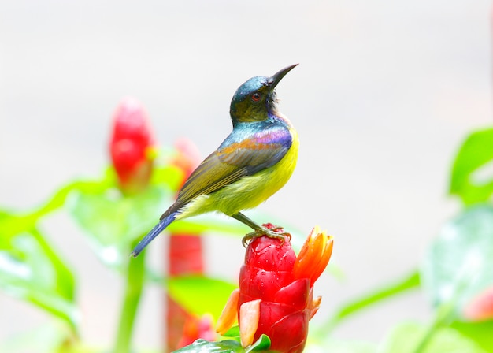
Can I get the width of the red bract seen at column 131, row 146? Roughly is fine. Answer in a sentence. The estimated width of the red bract seen at column 131, row 146 is 3 cm.
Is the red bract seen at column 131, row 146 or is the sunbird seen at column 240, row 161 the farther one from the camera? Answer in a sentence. Between the red bract seen at column 131, row 146 and the sunbird seen at column 240, row 161, the object deeper in the scene is the red bract.
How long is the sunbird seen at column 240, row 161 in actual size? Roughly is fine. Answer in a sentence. In the real world, the longest dimension of the sunbird seen at column 240, row 161 is about 11 cm.
